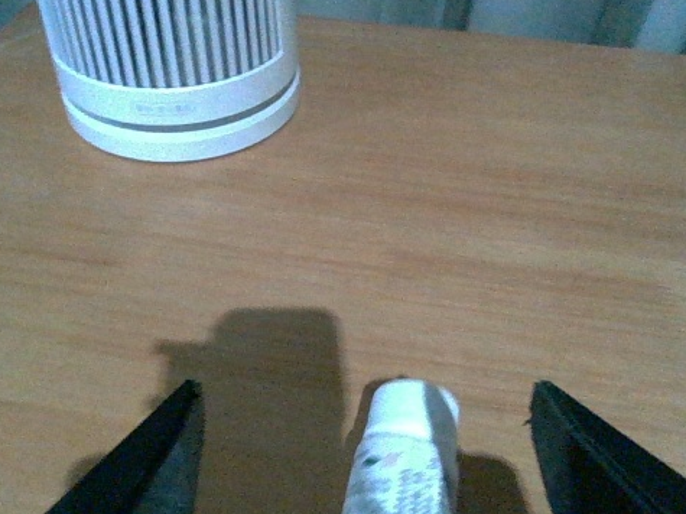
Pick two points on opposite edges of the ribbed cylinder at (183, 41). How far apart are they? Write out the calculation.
Physical size: about 11.3 cm
Endpoints: (46, 41), (296, 41)
Size in the image = 296 - 46 = 250 px
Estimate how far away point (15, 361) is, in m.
0.192
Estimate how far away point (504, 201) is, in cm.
25.2
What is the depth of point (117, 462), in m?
0.079
